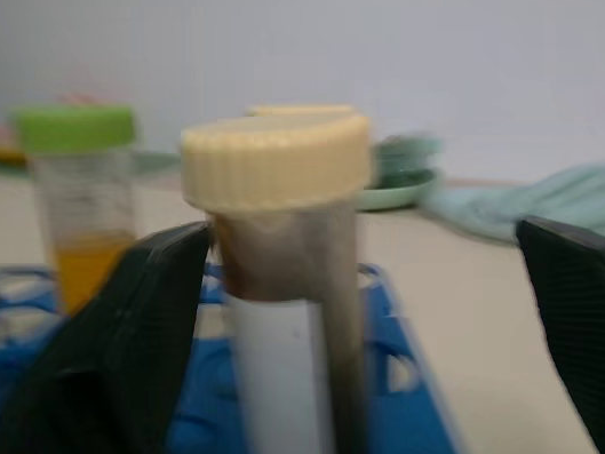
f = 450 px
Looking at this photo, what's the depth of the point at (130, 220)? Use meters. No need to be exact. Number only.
0.15

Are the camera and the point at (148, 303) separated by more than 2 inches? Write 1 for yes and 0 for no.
1

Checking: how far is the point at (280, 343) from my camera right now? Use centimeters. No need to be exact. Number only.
8

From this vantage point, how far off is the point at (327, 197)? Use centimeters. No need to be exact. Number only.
7

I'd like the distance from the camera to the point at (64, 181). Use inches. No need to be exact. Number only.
5

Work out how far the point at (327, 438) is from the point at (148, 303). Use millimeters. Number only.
43

